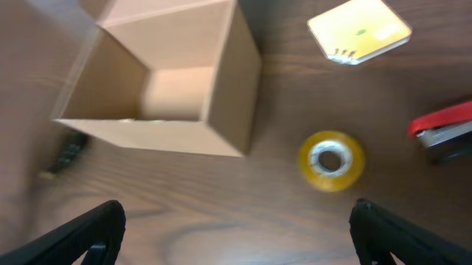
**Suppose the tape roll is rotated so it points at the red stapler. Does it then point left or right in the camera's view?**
right

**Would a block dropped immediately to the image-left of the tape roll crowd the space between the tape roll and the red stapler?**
no

